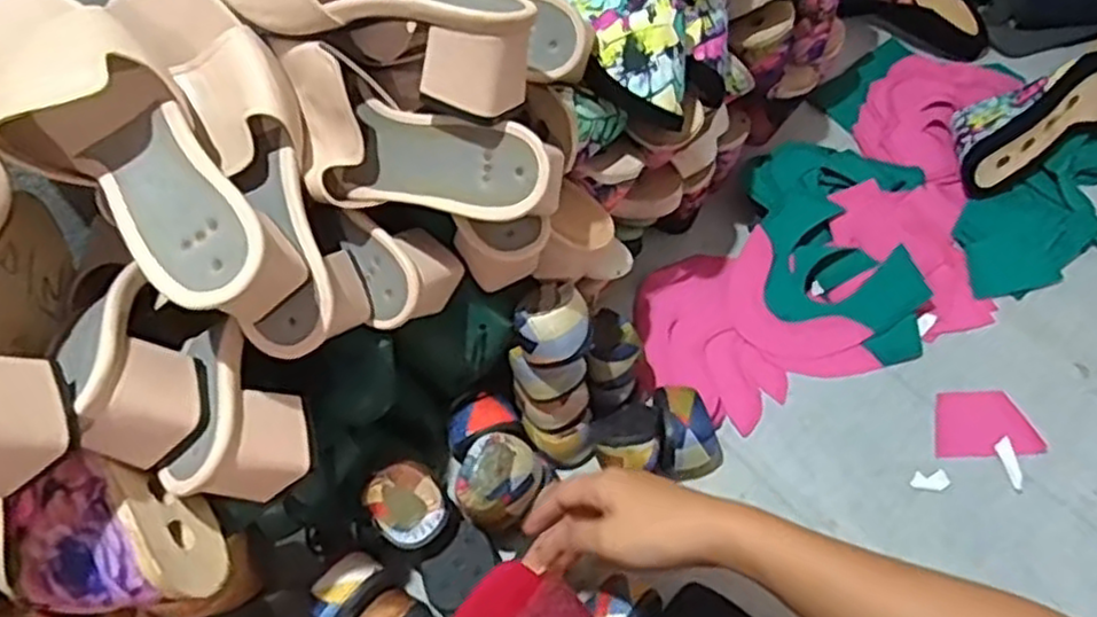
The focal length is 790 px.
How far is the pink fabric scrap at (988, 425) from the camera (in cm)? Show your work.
Edges: (934, 446), (1045, 441)
Actual size ~ 8.8 cm
Apparent size = sqrt((1045 - 934)**2 + (446 - 441)**2) = 111 px
Distance from the camera = focal length * actual size / apparent size = 790 * 8.8 / 111 = 62.6 cm
